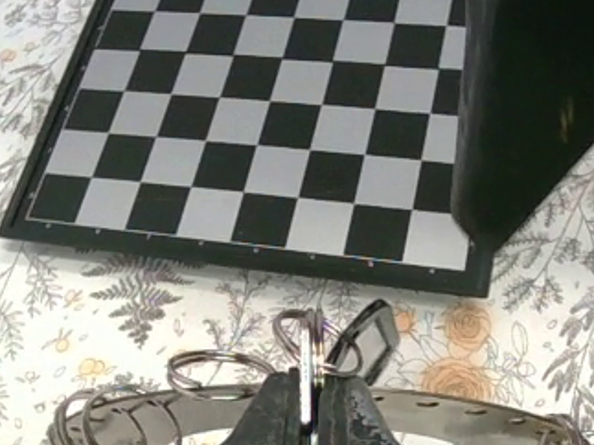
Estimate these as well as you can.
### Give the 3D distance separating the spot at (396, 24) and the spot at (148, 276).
Approximately 0.239m

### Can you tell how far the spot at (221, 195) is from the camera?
Approximately 0.507m

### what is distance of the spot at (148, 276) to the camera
Approximately 0.512m

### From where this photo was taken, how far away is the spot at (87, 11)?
Approximately 0.646m

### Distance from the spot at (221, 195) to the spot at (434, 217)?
Approximately 0.135m

